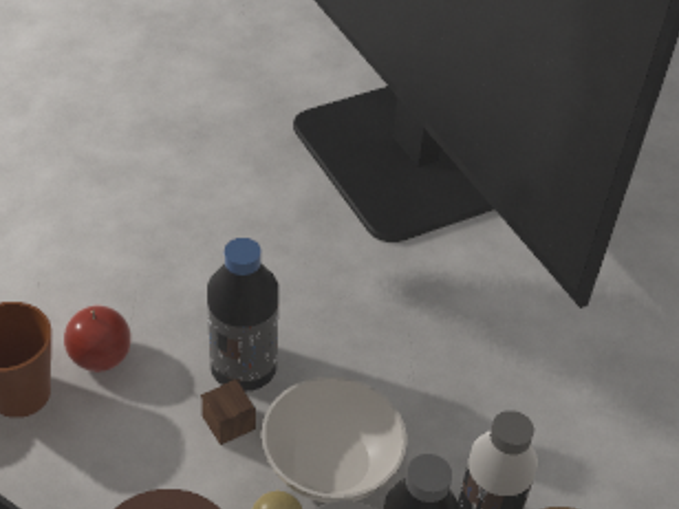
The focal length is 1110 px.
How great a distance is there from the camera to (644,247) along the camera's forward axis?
3.731ft

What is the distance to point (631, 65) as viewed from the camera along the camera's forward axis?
811mm

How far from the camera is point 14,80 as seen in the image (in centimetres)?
126.9

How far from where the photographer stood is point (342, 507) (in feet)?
2.44

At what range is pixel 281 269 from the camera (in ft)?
3.57

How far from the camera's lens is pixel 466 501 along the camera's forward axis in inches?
34.24

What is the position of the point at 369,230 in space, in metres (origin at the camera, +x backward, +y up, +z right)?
(-1.124, 0.025, 0.030)

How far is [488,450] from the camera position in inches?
32.53

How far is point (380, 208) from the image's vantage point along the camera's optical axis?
1141mm

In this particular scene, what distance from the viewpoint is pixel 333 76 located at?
4.284 ft
